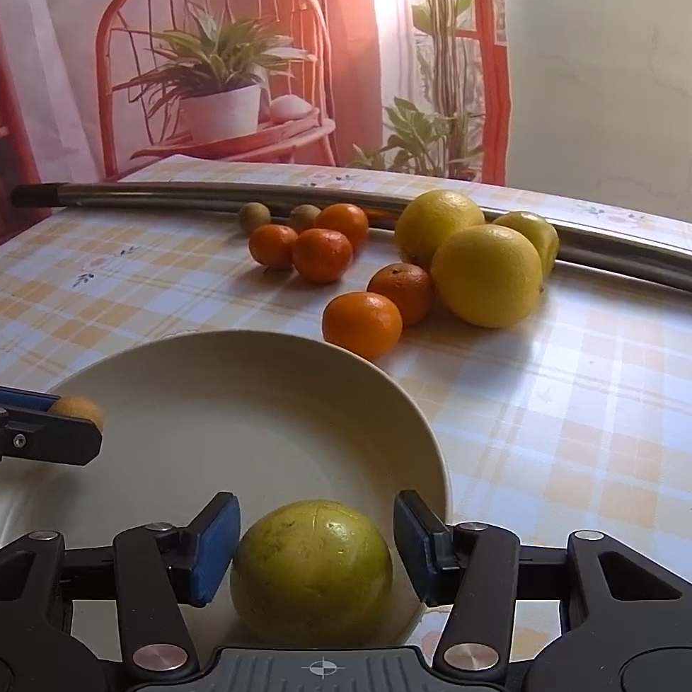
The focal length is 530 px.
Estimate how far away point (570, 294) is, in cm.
30.2
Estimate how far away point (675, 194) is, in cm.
109.1
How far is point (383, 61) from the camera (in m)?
0.877
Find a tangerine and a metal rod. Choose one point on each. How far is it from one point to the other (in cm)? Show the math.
Tangerine: at (362, 323), depth: about 25.6 cm
Metal rod: at (642, 259), depth: about 29.2 cm
Offset in the image plane: about 19.6 cm
Depth offset = 29.2 - 25.6 = 3.6 cm
Straight-line distance = sqrt(offset in the image plane^2 + depth offset^2) = sqrt(19.6^2 + 3.6^2) = 19.9 cm
